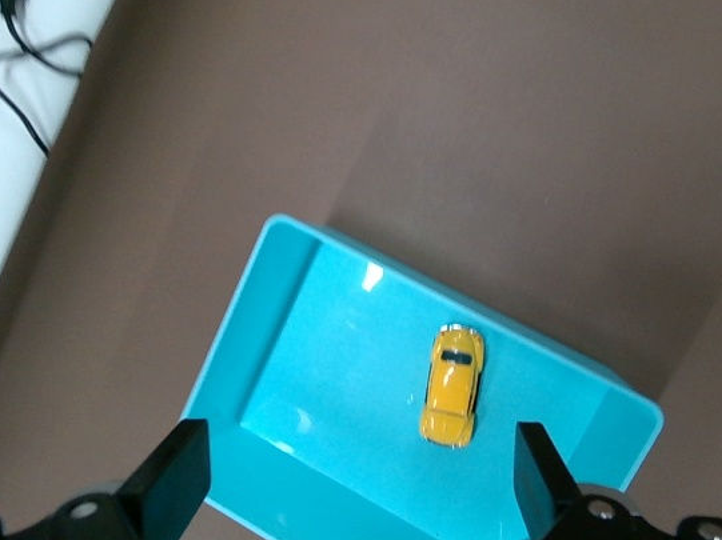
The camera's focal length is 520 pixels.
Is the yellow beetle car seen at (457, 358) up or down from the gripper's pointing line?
Down

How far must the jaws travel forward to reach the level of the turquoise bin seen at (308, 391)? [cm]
32.7 cm

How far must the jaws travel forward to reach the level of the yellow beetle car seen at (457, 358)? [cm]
27.1 cm

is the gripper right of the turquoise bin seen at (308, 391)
Yes

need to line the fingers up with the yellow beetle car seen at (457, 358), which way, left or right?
Right

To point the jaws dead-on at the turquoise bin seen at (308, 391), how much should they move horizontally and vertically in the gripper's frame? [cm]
Left by 7.6 cm, down by 11.6 cm

